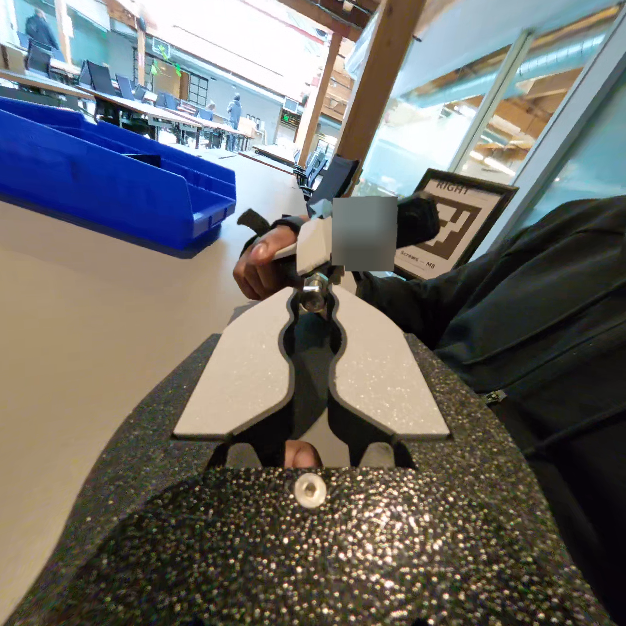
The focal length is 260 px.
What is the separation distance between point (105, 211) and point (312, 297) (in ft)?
1.242

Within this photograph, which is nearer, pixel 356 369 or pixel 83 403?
pixel 356 369

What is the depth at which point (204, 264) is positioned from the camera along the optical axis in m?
0.377

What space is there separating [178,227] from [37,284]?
16.7 centimetres

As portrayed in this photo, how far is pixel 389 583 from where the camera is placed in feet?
0.131

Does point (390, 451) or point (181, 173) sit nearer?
point (390, 451)

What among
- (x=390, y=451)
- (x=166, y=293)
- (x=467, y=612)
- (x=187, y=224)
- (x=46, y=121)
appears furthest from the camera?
(x=46, y=121)

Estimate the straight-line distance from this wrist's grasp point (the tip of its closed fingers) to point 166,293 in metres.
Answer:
0.219

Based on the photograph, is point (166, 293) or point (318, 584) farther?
point (166, 293)

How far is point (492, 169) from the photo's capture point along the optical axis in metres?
2.608

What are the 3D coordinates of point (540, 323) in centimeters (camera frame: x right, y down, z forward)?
(20.8, 0.9, 24.0)

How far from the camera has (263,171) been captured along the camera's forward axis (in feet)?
6.211

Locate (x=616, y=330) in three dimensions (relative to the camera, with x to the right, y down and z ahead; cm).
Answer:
(21.8, 1.3, 18.9)

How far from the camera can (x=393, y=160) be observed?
417.3cm

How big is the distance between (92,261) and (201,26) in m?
7.124

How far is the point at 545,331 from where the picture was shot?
0.757 ft

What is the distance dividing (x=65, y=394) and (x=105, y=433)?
40 mm

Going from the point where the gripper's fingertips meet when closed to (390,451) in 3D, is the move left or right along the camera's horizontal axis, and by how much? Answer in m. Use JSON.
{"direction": "right", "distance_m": 0.018}

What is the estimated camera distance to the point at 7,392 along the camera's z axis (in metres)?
0.158

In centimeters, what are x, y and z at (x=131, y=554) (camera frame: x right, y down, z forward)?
(-2.9, 3.9, 4.2)

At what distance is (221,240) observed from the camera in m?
0.470

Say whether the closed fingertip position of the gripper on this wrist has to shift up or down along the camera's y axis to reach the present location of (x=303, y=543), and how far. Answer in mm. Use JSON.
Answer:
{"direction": "down", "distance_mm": 48}

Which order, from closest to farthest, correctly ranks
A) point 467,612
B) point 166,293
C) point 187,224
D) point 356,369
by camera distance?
1. point 467,612
2. point 356,369
3. point 166,293
4. point 187,224

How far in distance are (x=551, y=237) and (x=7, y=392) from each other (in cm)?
51.3

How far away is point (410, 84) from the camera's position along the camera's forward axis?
421.2cm

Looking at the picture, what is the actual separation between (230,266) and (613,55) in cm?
251.4

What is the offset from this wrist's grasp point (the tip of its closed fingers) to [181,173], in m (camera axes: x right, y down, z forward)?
(-0.253, -0.258, 0.359)
